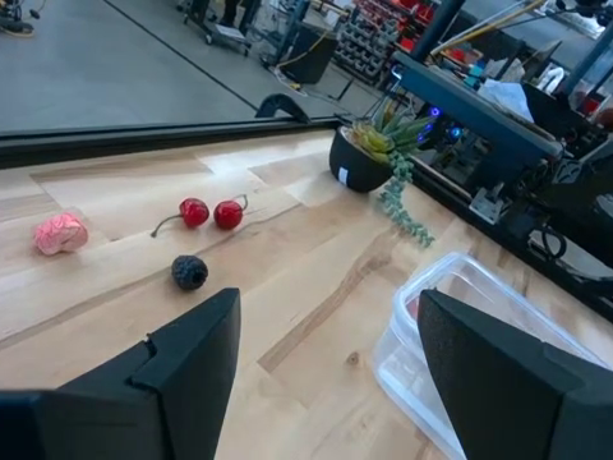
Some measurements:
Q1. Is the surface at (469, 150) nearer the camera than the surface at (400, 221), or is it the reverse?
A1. the surface at (400, 221)

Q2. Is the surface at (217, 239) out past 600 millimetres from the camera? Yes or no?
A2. no

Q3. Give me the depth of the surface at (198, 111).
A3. 2361 millimetres

